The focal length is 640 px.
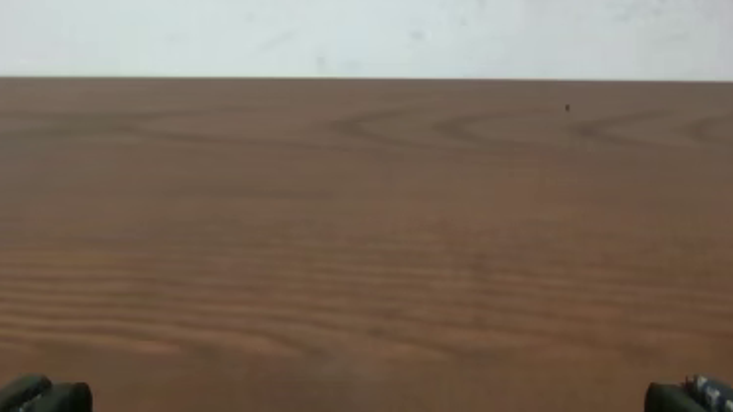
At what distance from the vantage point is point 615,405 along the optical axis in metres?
0.30

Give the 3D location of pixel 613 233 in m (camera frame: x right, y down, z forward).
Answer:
(0.158, 0.017, 0.407)

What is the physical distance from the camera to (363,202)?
442 mm

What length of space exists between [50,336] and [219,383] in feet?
0.34

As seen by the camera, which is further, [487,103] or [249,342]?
[487,103]

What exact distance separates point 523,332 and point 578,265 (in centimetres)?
7.0

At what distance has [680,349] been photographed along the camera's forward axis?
0.32 metres

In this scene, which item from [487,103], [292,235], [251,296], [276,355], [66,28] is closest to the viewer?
[276,355]

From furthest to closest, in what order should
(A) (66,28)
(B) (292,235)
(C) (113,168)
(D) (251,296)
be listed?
(A) (66,28) → (C) (113,168) → (B) (292,235) → (D) (251,296)

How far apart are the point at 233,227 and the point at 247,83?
236 millimetres

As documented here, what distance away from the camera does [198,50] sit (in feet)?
2.01

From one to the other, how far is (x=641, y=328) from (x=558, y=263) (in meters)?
0.06

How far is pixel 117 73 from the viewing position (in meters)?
0.63

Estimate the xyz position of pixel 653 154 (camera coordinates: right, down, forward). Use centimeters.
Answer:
(22.0, -3.9, 48.7)

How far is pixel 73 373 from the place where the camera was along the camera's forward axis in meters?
0.32

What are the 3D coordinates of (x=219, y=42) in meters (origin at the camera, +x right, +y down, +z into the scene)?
(-0.140, -0.156, 0.608)

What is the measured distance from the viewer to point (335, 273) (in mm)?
380

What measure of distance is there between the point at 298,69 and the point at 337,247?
0.27 m

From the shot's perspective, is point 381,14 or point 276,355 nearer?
point 276,355

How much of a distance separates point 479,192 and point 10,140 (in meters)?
0.39

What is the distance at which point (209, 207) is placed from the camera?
44.2cm

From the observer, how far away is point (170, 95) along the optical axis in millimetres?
598

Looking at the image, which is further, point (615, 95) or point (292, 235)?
point (615, 95)
